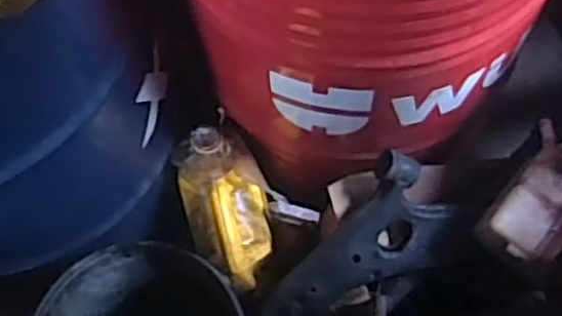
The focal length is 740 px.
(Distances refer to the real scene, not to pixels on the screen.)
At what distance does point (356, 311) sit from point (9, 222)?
1.781ft

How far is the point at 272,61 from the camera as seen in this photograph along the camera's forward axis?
0.944 meters

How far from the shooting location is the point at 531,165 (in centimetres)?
104.5

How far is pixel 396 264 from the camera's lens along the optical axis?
3.723ft

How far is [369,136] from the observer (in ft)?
3.557

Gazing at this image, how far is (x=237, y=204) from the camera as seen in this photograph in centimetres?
118.6

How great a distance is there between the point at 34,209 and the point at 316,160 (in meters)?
0.437

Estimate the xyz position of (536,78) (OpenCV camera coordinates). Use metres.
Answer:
(0.581, -0.180, 1.664)

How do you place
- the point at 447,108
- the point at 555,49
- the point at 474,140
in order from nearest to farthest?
the point at 447,108 < the point at 474,140 < the point at 555,49

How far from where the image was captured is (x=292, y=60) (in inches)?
36.45

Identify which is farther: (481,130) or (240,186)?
(481,130)

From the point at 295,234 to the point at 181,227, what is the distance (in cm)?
19.1

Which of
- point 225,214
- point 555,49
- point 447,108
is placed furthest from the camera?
point 555,49

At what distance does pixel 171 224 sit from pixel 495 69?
54.1 cm

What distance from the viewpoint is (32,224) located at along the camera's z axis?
1.102m

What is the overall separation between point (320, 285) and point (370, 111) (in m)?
0.299

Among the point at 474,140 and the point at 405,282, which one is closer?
the point at 405,282

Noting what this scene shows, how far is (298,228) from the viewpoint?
1224 millimetres

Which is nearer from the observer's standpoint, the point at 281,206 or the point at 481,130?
the point at 281,206

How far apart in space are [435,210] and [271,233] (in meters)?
0.274

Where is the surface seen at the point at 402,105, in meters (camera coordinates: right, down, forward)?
(0.167, -0.072, 1.009)

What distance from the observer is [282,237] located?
123.8cm

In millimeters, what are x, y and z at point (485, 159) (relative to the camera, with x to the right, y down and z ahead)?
(366, 3, 1319)
